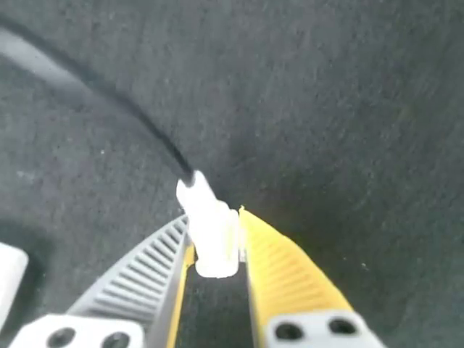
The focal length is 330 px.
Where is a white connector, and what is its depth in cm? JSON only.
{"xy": [213, 222], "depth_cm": 11.4}
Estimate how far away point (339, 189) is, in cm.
11.5
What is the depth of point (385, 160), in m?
0.113
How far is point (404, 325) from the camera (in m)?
0.138
